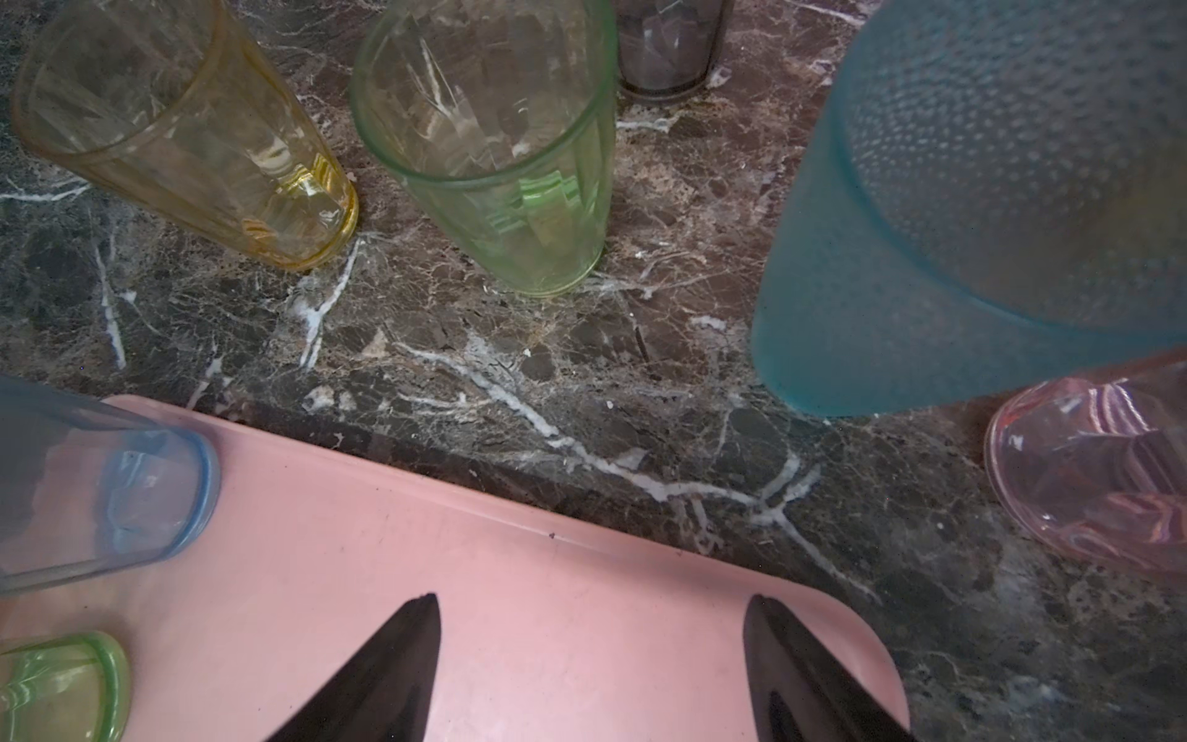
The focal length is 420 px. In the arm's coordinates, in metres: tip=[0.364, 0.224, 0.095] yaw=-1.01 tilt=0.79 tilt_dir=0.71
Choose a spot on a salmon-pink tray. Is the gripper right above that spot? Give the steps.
Salmon-pink tray: pixel (591, 622)
Where the gripper would land: (612, 580)
Offset right in the picture ≈ -0.009 m
Offset up in the picture ≈ -0.014 m
Picture right, in the arm's axes = (cos(yaw), sin(yaw)) = (cos(-1.01), sin(-1.01)) = (0.532, -0.847)
Picture up, in the arm's axes = (-sin(yaw), cos(yaw)) = (0.847, 0.532)
Move = offset right × picture right + offset up × picture up = -0.009 × (0.532, -0.847) + (-0.014) × (0.847, 0.532) = (-0.017, 0.000) m
Goal = tip + move = (0.364, 0.224) + (-0.017, 0.000) = (0.347, 0.224) m
Length of the move = √((-0.017)² + 0.000²) = 0.017 m
Lined up (within 0.02 m)? 0.017 < 0.02, so yes
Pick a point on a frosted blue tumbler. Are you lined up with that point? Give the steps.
Frosted blue tumbler: pixel (109, 480)
Where the gripper would land: (612, 580)
Offset right in the picture ≈ -0.186 m
Offset up in the picture ≈ 0.037 m
Picture right, in the arm's axes = (cos(yaw), sin(yaw)) = (cos(-1.01), sin(-1.01)) = (0.532, -0.847)
Picture up, in the arm's axes = (-sin(yaw), cos(yaw)) = (0.847, 0.532)
Move = offset right × picture right + offset up × picture up = -0.186 × (0.532, -0.847) + 0.037 × (0.847, 0.532) = (-0.068, 0.177) m
Goal = tip + move = (0.364, 0.224) + (-0.068, 0.177) = (0.296, 0.401) m
Length of the move = √((-0.068)² + 0.177²) = 0.190 m
Lined up (within 0.02 m)? 0.190 ≥ 0.02, so no
